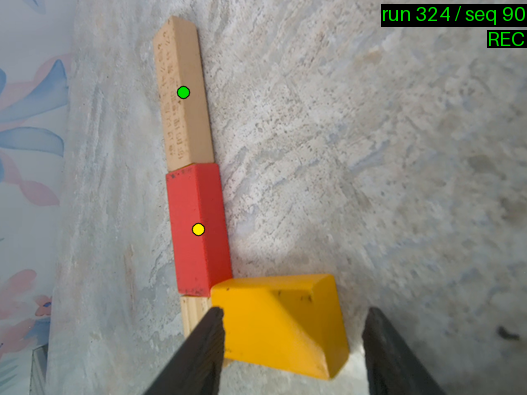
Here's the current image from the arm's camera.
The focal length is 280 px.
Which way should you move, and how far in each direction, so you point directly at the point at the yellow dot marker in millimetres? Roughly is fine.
left by 48, up by 2
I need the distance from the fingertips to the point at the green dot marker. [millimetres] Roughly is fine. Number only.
113
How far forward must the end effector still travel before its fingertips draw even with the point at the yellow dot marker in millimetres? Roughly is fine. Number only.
43
